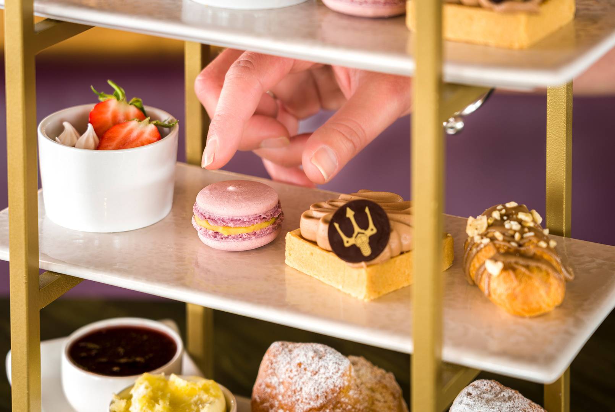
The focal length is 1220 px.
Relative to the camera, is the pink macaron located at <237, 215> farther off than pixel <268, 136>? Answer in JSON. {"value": false}
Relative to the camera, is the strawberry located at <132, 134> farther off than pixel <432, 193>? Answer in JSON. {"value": true}
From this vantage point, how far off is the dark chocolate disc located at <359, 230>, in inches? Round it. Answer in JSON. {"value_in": 21}
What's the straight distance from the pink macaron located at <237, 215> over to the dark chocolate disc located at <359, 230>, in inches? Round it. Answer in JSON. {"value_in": 3}
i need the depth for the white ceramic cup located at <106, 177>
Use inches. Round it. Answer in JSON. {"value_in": 23}
